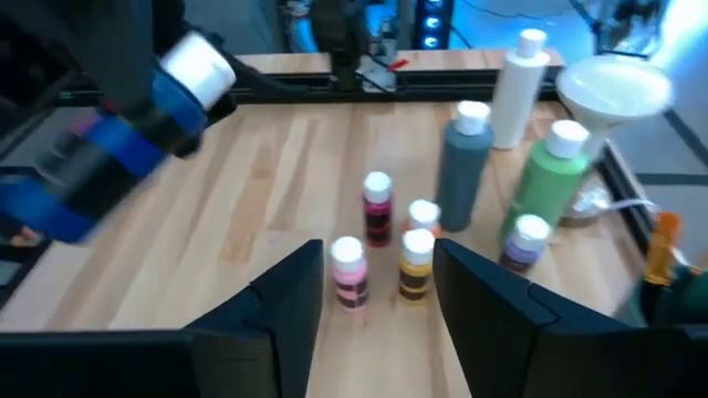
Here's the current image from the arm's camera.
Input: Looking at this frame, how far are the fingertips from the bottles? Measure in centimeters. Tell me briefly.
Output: It measures 27.6 cm.
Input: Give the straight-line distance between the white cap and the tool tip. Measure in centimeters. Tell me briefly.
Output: I'd put it at 11.0 cm.
